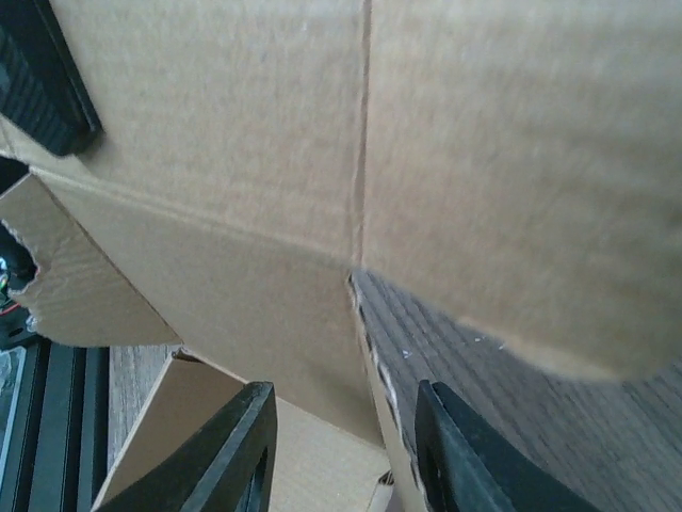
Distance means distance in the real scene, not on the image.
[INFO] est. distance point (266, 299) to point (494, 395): 0.198 metres
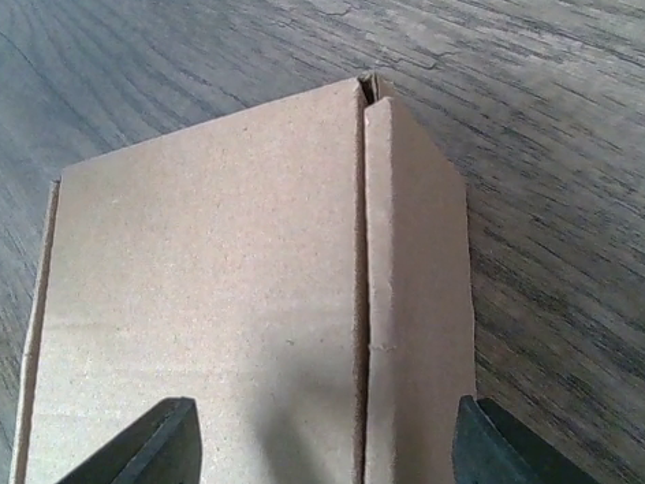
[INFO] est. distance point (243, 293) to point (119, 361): 0.041 metres
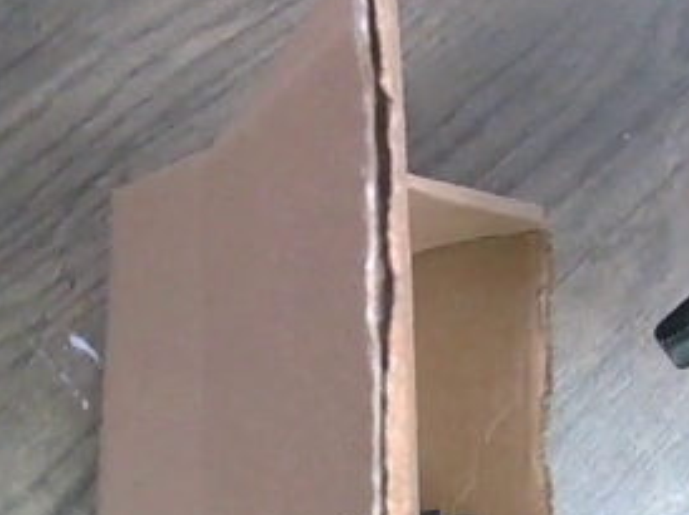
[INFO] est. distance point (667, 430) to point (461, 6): 0.170 metres
